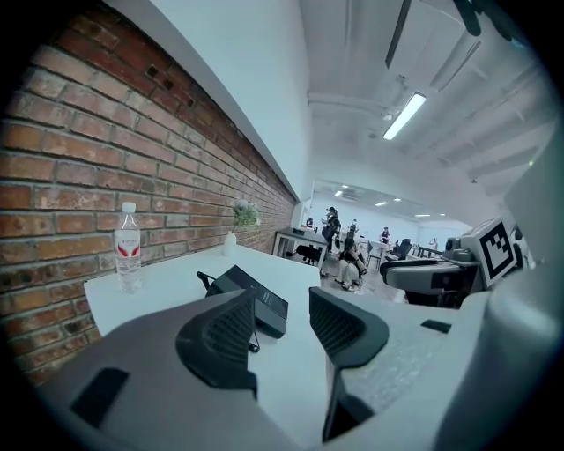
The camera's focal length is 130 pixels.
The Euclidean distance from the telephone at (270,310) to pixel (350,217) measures 15.1 feet.
